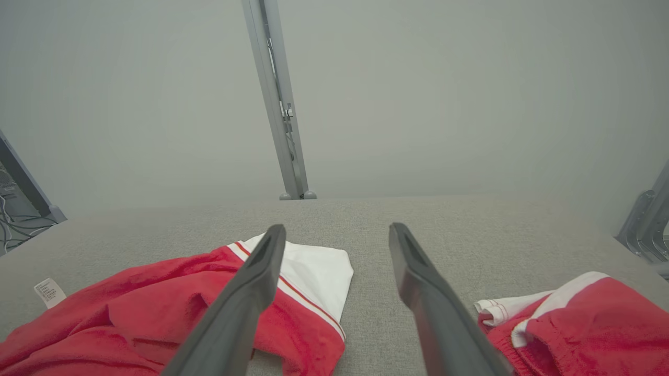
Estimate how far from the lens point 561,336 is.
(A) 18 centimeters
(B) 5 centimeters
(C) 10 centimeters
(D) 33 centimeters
A
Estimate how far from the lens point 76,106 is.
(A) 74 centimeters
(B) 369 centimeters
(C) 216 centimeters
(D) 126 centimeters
A
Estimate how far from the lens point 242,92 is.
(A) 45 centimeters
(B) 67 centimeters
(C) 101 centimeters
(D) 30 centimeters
B
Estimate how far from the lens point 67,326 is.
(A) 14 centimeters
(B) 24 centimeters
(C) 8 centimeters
B
